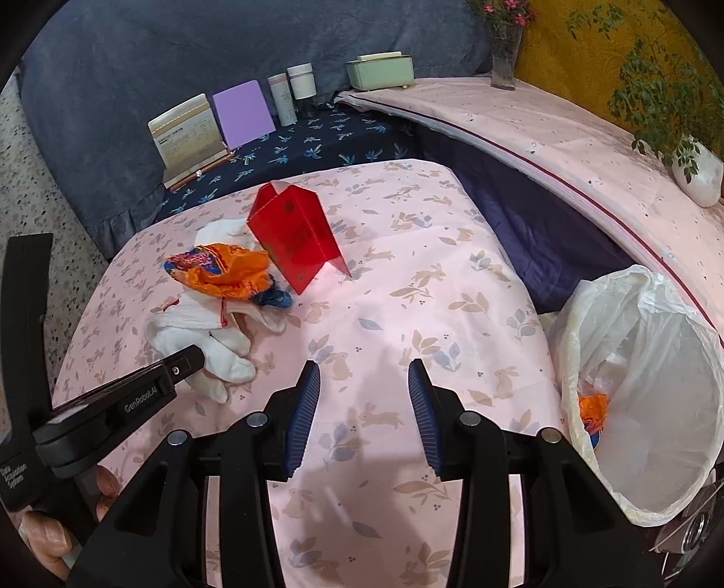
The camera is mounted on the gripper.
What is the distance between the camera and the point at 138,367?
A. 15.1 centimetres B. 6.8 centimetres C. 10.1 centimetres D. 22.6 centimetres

D. 22.6 centimetres

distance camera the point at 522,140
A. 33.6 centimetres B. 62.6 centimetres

A. 33.6 centimetres

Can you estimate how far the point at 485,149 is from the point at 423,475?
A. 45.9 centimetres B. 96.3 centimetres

A. 45.9 centimetres

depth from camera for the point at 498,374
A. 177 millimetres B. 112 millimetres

A. 177 millimetres

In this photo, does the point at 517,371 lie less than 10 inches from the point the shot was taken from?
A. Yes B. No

A. Yes

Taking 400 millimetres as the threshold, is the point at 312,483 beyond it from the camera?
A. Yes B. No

B. No

